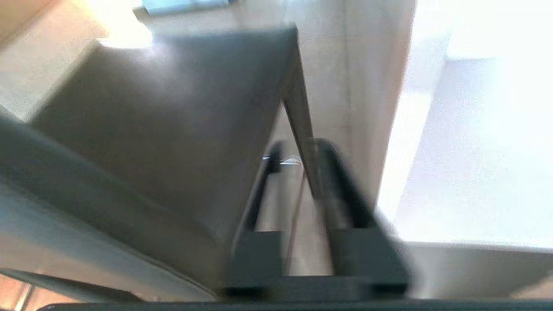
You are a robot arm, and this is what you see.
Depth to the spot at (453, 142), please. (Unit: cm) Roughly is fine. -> 35 cm
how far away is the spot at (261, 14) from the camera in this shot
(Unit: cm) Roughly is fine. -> 162 cm
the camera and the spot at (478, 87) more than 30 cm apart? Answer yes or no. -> Yes
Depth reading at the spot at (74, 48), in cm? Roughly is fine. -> 181 cm
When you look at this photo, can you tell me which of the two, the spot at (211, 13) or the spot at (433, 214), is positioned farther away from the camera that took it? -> The spot at (211, 13)
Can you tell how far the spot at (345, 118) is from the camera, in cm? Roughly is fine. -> 102 cm
